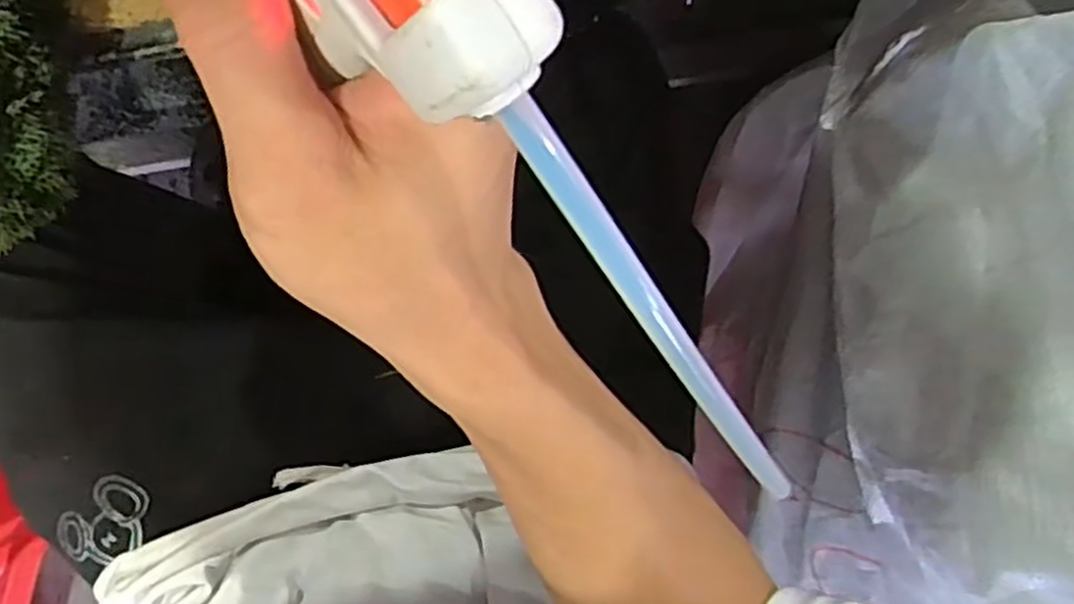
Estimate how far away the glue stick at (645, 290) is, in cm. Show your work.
Edge pixels: (512, 104), (778, 500)
True size ≈ 11.3 cm
Size in pixels = √((778 − 512)² + (500 − 104)²) = 477 px
Focal length ≈ 780 px
Depth = focal length × true size ÷ size in pixels = 780 × 11.3 ÷ 477 = 18.5 cm
